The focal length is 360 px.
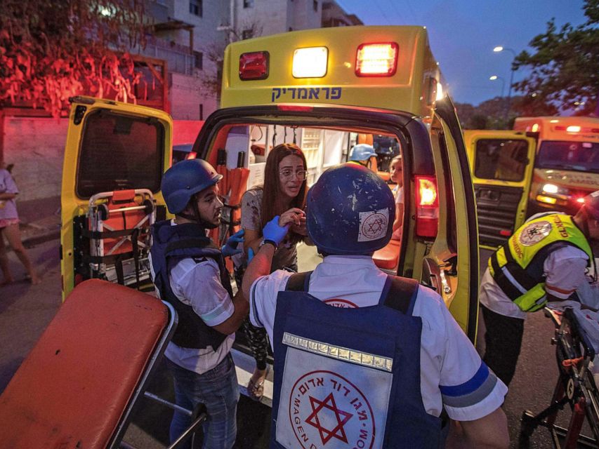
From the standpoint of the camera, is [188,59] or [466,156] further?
[188,59]

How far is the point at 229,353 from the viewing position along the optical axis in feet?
6.75

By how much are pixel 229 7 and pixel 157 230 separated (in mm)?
30496

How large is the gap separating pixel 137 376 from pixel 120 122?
98.1 inches

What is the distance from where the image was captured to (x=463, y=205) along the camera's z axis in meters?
2.40

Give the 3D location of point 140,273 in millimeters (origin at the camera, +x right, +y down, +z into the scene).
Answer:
(-1472, 451, 3307)

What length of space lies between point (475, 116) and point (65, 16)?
22.2 meters

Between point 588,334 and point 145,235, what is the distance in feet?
11.3

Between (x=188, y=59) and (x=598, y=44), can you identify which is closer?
(x=598, y=44)

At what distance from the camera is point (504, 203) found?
695cm

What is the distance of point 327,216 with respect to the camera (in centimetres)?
120

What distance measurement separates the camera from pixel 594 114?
1445 cm

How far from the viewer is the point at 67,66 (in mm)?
6638

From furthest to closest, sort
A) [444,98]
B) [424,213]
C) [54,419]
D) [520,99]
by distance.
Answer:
[520,99], [444,98], [424,213], [54,419]

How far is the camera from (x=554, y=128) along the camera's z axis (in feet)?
27.7

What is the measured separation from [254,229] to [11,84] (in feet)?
21.4

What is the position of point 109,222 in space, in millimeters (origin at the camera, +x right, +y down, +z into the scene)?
(-1624, -22, 3049)

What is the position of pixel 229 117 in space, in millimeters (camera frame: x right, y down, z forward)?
(-525, -805, 2699)

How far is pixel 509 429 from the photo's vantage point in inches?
111

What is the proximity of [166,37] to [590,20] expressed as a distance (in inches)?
859

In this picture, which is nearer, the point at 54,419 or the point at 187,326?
the point at 54,419

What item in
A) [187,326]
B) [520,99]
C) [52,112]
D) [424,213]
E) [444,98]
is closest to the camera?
[187,326]

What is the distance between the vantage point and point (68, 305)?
5.44ft
